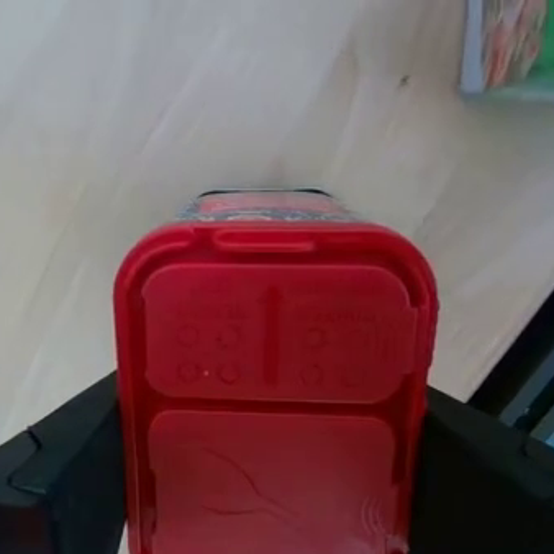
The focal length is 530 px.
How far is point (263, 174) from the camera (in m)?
0.16
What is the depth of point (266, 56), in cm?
15.2
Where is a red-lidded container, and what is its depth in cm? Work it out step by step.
Location: (276, 300)
Opposite edges: (120, 388), (425, 388)
Apparent size = 425 - 120 = 305 px
Actual size ≈ 4.6 cm
Distance = focal length * actual size / apparent size = 530 * 4.6 / 305 = 8.0 cm
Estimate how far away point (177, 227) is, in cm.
7.7
